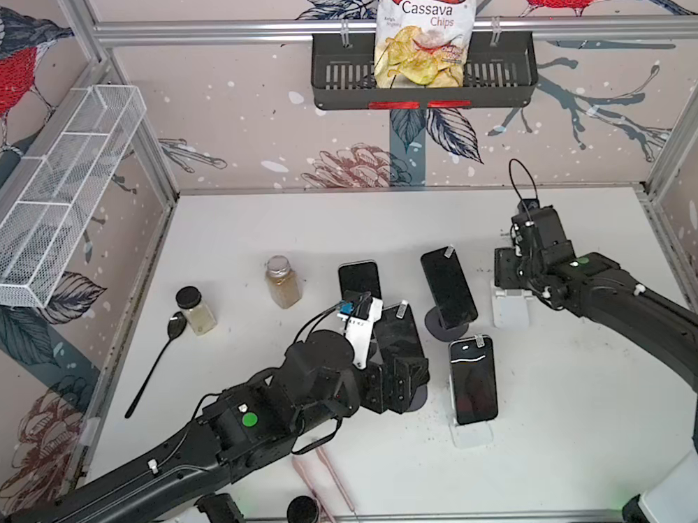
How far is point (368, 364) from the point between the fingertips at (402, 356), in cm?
10.3
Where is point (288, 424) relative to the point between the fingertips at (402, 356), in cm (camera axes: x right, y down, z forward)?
-12.8, 2.8, -18.4
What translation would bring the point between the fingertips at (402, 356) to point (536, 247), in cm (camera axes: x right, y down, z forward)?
18.9, -15.7, -1.3
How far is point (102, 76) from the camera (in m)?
0.958
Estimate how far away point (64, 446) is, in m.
0.877
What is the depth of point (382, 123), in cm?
115.3
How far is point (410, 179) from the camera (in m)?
1.266
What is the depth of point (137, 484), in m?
0.464
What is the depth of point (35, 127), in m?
0.839
